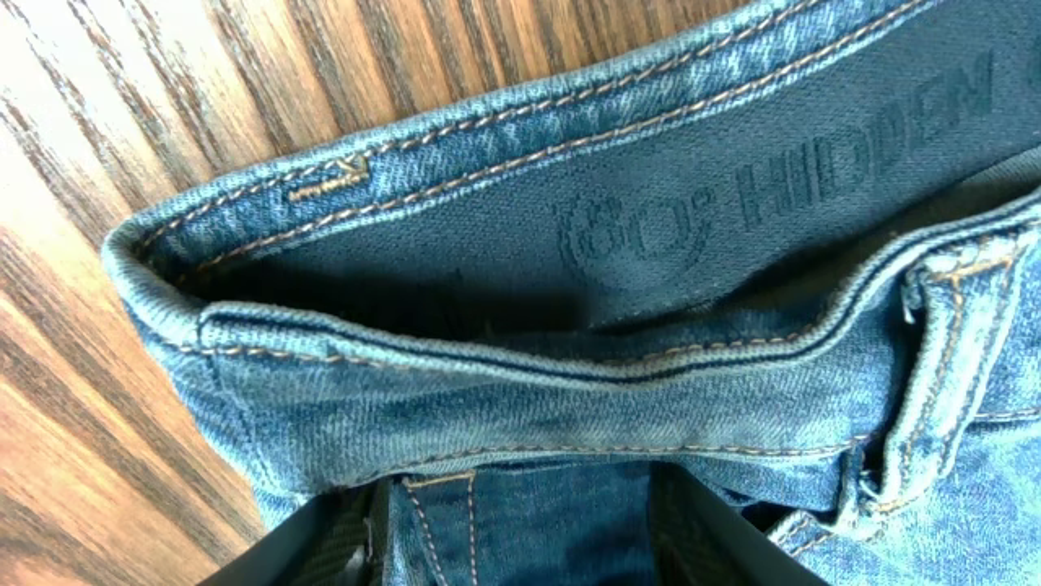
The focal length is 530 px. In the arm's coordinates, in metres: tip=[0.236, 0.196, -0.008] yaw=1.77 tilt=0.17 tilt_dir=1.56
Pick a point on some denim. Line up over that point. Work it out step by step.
Denim: pixel (677, 258)
Spot straight below the gripper: (515, 474)
Gap right in the image ≈ 0.025 m
Gap up in the image ≈ 0.043 m
Image right, in the arm's axes = (cos(yaw), sin(yaw)) = (cos(1.77), sin(1.77)) = (-0.198, 0.980)
Image up, in the arm's axes = (-sin(yaw), cos(yaw)) = (-0.980, -0.198)
Move = gap right × image right + gap up × image up = 0.025 × (-0.198, 0.980) + 0.043 × (-0.980, -0.198) = (-0.047, 0.016) m
Goal = tip + move = (0.236, 0.196) + (-0.047, 0.016) = (0.189, 0.212) m
Length of the move = √((-0.047)² + 0.016²) = 0.050 m
Already lined up (within 0.02 m)? 0.050 ≥ 0.02, so no
